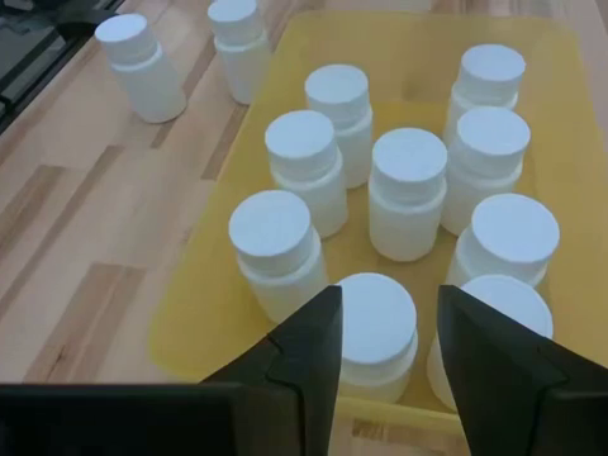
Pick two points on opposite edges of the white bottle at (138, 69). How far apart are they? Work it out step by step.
Actual span ≈ 3.8 cm
Edge pixels: (119, 80), (164, 55)
Apparent span = √((164 - 119)² + (80 - 55)²) = 51 px
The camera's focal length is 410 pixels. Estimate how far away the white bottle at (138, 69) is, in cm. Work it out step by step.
Depth = focal length · actual span / apparent span = 410 · 3.8 / 51 = 30.5 cm
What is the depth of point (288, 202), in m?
0.183
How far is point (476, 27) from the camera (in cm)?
27.4
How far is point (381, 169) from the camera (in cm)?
19.2
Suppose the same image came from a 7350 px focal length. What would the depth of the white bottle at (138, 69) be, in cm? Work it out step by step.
Depth = focal length · actual span / apparent span = 7350 · 3.8 / 51 = 547.6 cm
